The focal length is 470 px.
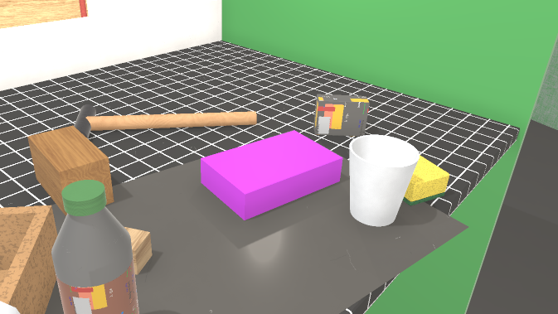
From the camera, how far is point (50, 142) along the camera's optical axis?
24.55 inches

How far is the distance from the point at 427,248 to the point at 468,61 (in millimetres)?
520

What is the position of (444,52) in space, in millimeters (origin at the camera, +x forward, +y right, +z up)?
(971, 346, 218)

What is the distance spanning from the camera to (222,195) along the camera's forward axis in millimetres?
638

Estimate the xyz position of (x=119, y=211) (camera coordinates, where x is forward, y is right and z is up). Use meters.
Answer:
(0.611, -0.208, -0.071)

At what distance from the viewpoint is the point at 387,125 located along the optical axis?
2.960ft

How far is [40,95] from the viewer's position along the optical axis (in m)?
0.934

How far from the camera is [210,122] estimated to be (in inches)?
32.95

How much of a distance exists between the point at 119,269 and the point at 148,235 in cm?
15.8

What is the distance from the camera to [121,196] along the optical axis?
2.101 feet

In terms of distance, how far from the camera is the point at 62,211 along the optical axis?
1.975ft

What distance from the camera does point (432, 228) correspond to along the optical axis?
0.618m

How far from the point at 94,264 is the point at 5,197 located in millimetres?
357

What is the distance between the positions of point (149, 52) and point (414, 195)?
0.816 metres
